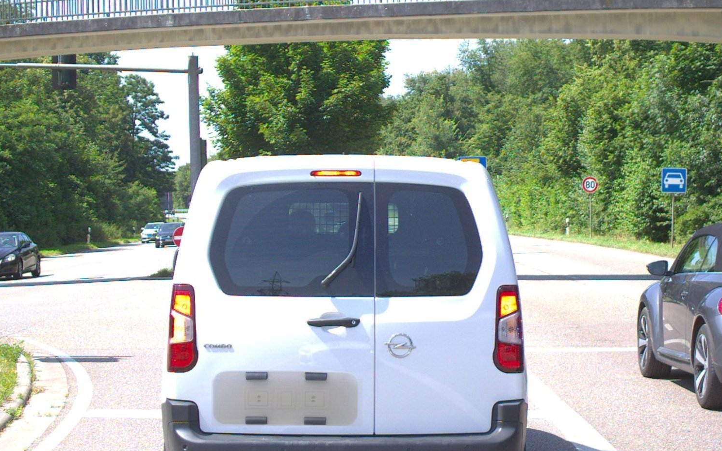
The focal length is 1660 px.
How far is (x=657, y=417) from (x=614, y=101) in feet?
202

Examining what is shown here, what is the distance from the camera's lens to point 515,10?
122 ft

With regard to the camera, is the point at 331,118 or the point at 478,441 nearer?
the point at 478,441

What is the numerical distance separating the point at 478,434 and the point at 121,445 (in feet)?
12.7

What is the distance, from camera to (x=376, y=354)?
25.1 feet

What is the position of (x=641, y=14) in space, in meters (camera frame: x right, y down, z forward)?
(6.28, -4.69, 37.22)

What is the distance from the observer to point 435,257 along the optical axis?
29.5 feet

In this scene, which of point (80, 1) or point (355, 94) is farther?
point (355, 94)

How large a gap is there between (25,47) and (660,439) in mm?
32898

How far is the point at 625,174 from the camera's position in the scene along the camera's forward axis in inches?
2922

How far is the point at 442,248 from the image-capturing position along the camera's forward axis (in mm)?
7727

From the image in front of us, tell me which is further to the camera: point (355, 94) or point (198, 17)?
point (355, 94)

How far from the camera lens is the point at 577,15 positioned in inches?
1483

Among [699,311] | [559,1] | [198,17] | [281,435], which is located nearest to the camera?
[281,435]

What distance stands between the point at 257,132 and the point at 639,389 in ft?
118

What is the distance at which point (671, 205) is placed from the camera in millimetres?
66464

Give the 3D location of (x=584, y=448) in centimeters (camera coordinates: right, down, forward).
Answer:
(147, 146, 1090)

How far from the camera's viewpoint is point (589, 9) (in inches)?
1444

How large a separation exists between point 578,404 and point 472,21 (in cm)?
2576

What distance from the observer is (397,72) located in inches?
1959

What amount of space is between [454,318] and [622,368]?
928cm

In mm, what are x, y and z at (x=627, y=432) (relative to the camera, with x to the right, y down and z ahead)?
(1878, 1454, 11705)

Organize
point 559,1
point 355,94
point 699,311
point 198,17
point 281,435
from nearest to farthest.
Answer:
point 281,435 < point 699,311 < point 559,1 < point 198,17 < point 355,94
